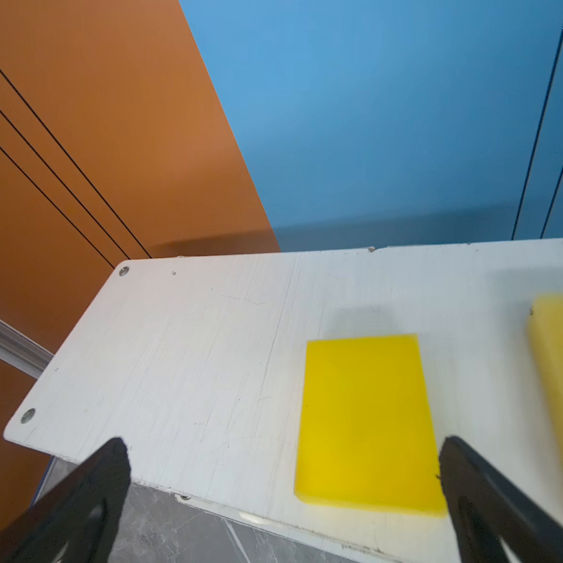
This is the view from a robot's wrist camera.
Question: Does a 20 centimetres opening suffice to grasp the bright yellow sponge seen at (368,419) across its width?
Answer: Yes.

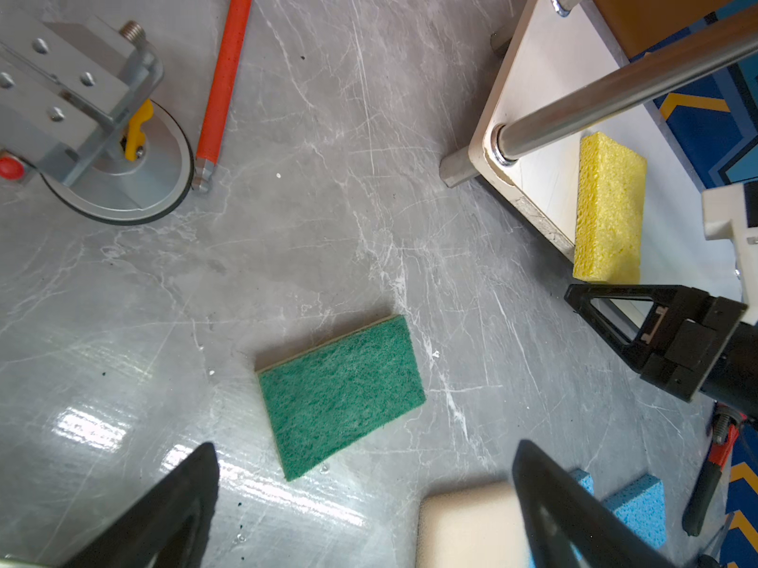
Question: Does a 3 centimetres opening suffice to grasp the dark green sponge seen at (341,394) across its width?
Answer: No.

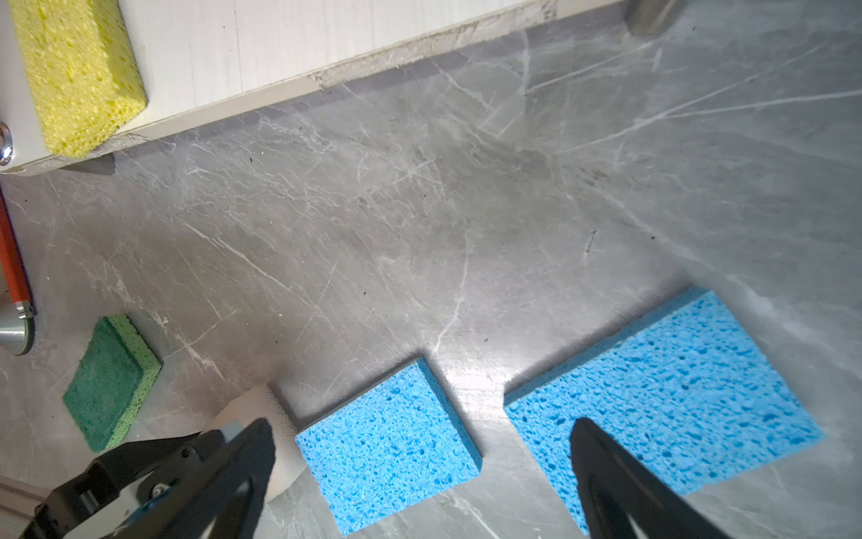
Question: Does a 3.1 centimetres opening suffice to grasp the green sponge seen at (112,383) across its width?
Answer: No.

